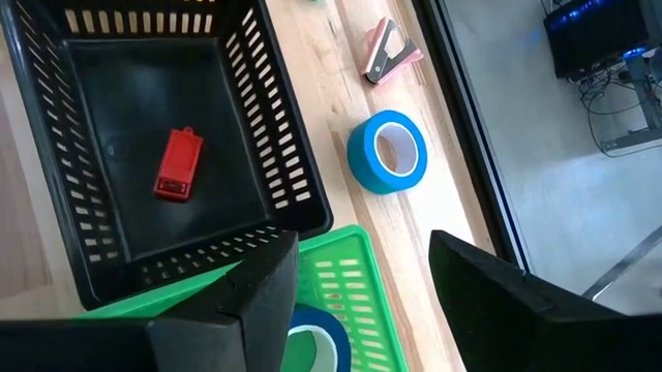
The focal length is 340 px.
**If I tell a helper to swap the blue tape roll with the red stapler, in which direction would they carry the blue tape roll across the image, right or left?**
left

**If a cover slid in from the right edge of the image, would the blue tape roll be hidden after or before the red stapler?**
before

**Were the photo printed and hung upside down on a wall, which of the blue tape roll or the red stapler would be seen nearer the ceiling?**
the blue tape roll

